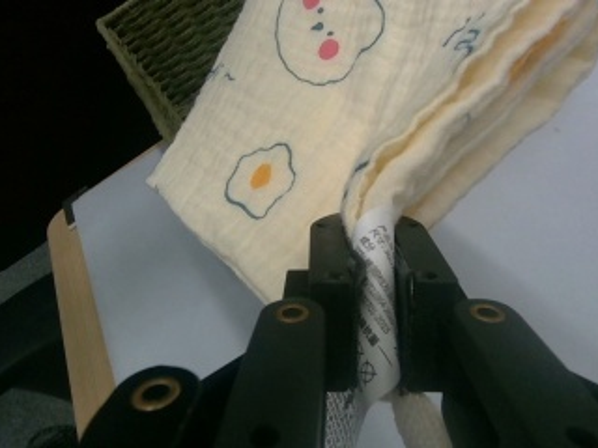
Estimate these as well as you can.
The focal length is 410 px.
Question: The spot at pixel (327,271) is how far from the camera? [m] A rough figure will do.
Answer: 0.08 metres.

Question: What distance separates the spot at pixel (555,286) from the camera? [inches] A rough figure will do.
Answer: 9 inches.

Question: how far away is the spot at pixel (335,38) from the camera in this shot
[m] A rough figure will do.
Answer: 0.13 metres.

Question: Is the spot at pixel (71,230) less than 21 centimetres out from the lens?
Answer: No.

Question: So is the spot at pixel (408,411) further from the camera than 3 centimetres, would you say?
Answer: Yes.

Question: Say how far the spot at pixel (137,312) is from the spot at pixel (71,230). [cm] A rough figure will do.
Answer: 17 centimetres.

